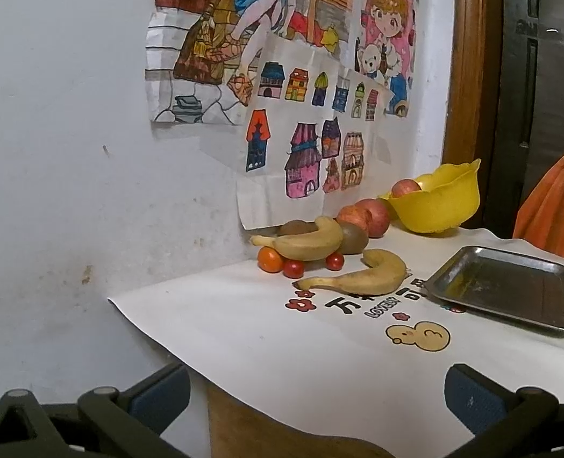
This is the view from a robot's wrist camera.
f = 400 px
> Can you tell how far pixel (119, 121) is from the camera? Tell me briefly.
Along the camera's viewing axis, pixel (119, 121) is 35.4 cm out.
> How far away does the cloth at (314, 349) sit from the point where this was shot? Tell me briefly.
Relative to the camera, the cloth at (314, 349) sits at a depth of 32.6 cm.
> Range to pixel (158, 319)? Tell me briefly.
Pixel (158, 319) sits 34.9 cm from the camera.
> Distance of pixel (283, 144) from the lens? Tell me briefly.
Seen from the camera, pixel (283, 144) lies at a depth of 54.4 cm.
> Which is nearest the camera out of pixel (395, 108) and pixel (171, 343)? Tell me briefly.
Of pixel (171, 343) and pixel (395, 108), the one nearer the lens is pixel (171, 343).
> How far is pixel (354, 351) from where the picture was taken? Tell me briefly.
Measured from the camera, pixel (354, 351) is 32.7 cm away.
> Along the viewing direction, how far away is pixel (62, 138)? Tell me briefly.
The camera is separated from pixel (62, 138) by 31.4 cm.
